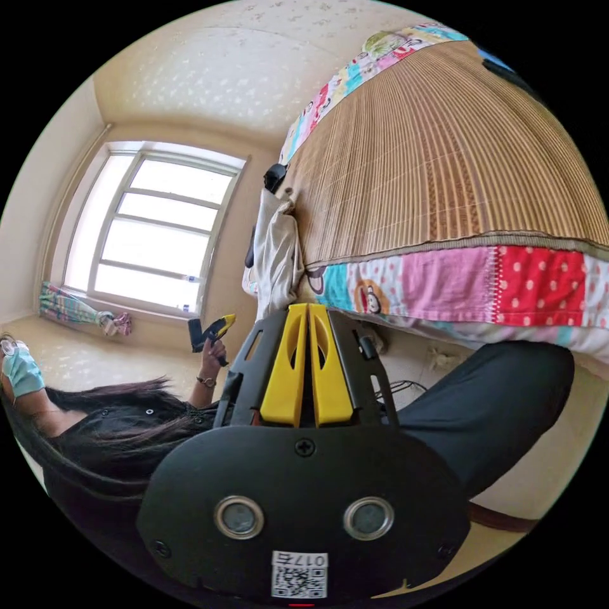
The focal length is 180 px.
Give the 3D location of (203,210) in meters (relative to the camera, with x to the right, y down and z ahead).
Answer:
(-1.032, -1.028, 1.486)

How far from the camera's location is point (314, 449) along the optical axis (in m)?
0.044

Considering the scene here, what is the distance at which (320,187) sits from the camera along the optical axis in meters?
0.463

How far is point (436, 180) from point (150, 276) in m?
2.034

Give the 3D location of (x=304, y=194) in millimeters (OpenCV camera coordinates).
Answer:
(-1, -417, 561)

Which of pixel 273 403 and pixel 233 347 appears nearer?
pixel 273 403

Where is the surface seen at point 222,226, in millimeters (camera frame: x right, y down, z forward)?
(-784, -805, 1497)

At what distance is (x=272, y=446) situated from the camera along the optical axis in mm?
44

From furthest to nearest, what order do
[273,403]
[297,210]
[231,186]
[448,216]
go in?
[231,186] > [297,210] > [448,216] > [273,403]

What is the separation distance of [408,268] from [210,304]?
1.691 metres

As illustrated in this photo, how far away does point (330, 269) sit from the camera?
353mm

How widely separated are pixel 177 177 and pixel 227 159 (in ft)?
1.898

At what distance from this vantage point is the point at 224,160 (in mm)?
1391

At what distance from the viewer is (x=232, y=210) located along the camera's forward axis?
149.9 cm

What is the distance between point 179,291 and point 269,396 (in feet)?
6.086

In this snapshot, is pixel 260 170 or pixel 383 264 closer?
pixel 383 264

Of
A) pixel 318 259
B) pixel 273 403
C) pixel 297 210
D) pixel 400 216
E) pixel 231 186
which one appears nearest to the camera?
pixel 273 403

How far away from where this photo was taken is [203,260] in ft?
4.997

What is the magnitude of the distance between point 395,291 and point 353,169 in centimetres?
32.5

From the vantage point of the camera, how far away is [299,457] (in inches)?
1.63

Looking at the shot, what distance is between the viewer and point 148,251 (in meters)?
1.287

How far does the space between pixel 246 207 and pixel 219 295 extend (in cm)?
91.3
